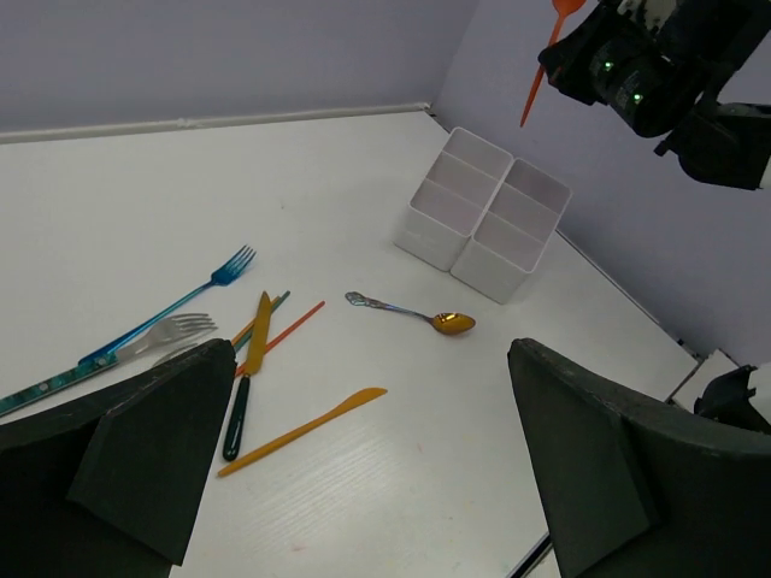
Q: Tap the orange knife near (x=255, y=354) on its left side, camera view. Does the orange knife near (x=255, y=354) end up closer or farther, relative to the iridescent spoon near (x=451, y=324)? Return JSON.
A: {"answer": "closer"}
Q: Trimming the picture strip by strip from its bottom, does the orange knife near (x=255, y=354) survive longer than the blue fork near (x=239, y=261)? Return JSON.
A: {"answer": "no"}
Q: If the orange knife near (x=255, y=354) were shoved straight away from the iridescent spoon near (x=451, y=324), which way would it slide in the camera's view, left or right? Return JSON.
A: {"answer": "left"}
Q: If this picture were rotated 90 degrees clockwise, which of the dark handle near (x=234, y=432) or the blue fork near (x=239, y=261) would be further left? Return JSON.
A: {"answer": "the dark handle"}
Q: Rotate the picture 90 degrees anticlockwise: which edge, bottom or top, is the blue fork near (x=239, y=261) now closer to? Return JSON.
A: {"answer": "bottom"}
